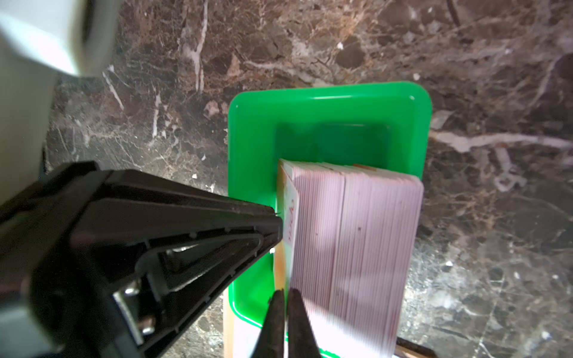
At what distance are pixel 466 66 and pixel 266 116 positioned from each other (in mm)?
106

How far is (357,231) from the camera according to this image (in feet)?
0.280

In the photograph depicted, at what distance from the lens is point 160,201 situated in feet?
0.297

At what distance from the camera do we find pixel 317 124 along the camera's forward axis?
0.423ft

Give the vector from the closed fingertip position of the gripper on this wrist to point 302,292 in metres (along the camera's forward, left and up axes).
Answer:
(0.005, -0.009, 0.000)

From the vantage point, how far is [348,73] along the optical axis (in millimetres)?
123

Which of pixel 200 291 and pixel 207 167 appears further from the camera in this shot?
pixel 207 167

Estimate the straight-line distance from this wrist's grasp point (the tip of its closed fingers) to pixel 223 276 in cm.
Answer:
3.1

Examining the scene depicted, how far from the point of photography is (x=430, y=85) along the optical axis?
0.108 m

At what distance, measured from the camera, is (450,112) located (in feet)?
0.347

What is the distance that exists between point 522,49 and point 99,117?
14.27 inches

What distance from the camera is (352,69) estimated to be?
122mm

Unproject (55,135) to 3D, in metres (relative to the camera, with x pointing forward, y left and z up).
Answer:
(0.292, 0.332, 0.066)

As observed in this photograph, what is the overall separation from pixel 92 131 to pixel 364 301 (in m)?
0.337

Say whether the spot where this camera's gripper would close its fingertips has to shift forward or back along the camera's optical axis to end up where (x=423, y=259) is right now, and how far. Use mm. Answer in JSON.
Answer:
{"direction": "forward", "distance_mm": 25}

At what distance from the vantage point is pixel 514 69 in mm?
94

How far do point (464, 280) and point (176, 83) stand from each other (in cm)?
25.1

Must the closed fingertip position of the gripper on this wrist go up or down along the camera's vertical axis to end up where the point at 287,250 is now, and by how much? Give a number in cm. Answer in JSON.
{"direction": "up", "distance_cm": 1.9}

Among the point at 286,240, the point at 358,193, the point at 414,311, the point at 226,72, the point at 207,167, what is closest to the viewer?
the point at 358,193

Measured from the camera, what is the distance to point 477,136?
0.337ft

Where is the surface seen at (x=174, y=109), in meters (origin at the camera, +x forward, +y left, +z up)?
(0.188, 0.103, 0.065)

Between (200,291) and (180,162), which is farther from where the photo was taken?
(180,162)

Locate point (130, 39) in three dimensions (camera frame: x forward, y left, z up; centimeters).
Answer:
(20.0, 15.2, 13.5)

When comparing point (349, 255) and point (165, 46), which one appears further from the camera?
point (165, 46)

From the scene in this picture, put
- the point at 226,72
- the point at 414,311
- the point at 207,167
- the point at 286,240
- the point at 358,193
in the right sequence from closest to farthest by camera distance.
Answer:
1. the point at 358,193
2. the point at 286,240
3. the point at 414,311
4. the point at 226,72
5. the point at 207,167

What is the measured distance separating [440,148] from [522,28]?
0.056m

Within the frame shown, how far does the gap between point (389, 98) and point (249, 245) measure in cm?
9.0
